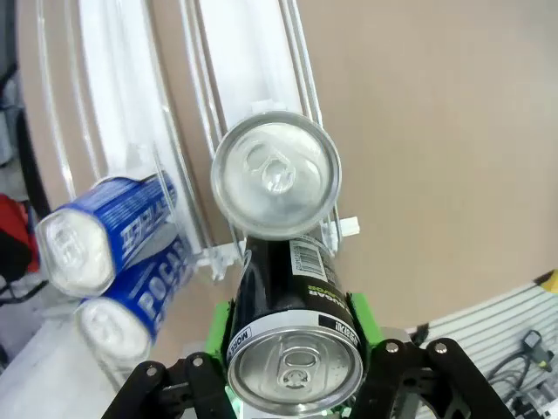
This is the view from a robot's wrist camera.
the black can located at 292,278 distance from the spot at pixel 131,78 - 22.8 cm
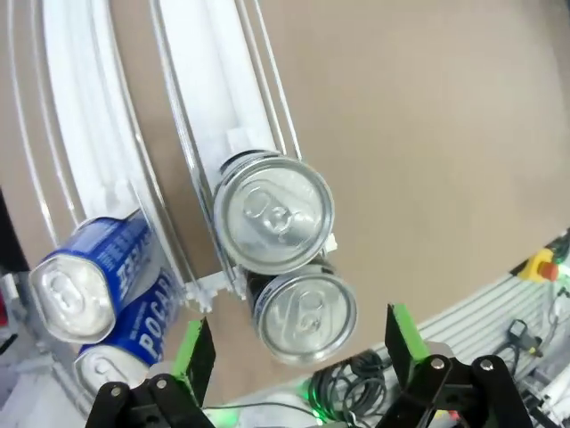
the spot at pixel 474,373 distance from the blue cans located at 89,286 - 16.8 cm
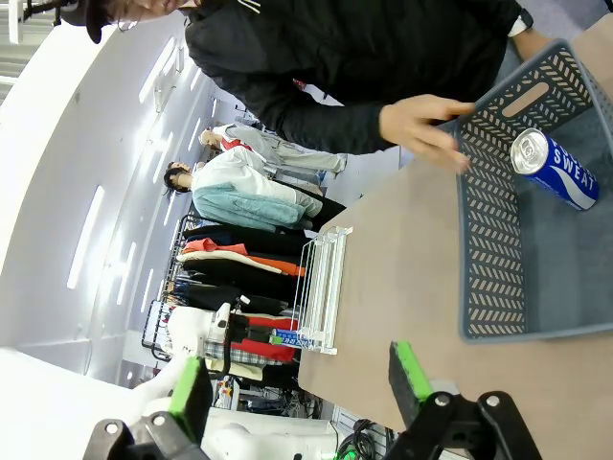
the spot at pixel 433,50 distance from the basket located at 493,249 - 38.7 cm
